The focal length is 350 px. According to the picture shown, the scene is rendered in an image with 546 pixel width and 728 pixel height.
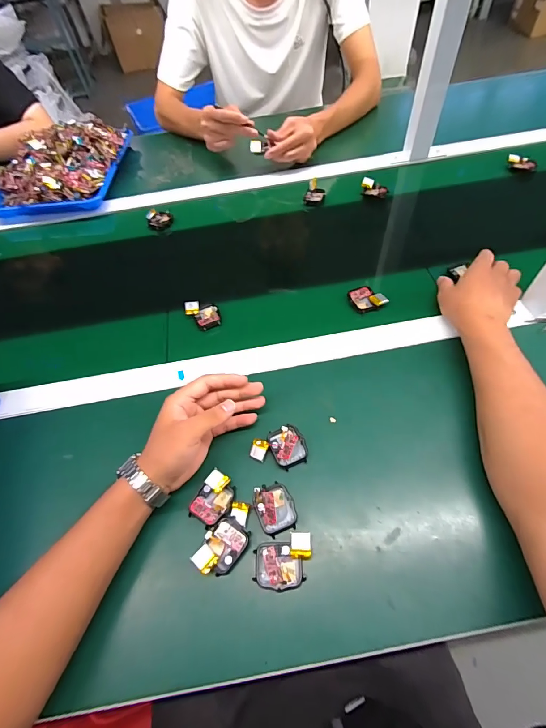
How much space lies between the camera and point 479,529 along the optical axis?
13.14 inches

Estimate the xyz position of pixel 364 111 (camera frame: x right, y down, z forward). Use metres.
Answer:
(0.210, -0.577, 0.800)

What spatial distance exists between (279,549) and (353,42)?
103.0cm

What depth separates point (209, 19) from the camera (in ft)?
2.488

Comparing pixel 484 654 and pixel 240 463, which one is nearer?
pixel 240 463

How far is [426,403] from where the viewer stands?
15.83 inches

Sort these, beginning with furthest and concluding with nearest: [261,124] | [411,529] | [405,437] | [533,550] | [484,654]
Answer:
[261,124] > [484,654] > [405,437] > [411,529] > [533,550]

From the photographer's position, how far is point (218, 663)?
0.980ft

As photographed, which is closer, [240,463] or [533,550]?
[533,550]

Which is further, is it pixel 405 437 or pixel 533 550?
pixel 405 437

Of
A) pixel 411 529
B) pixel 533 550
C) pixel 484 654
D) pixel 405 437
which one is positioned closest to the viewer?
pixel 533 550

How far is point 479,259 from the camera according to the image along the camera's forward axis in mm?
479

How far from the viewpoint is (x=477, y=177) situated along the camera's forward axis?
705mm

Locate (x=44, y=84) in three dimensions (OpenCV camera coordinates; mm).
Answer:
(-870, -1063, 1331)

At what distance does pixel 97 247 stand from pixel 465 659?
1.523 metres

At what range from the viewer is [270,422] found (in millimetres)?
413

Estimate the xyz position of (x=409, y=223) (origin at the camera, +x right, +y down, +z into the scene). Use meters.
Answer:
(0.323, -0.331, 0.826)

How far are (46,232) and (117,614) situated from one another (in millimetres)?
734

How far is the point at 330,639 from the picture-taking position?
30.3 centimetres

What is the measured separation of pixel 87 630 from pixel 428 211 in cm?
91.3

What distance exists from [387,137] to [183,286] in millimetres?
730

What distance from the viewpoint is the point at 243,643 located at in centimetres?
30.7

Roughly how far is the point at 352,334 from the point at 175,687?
414mm
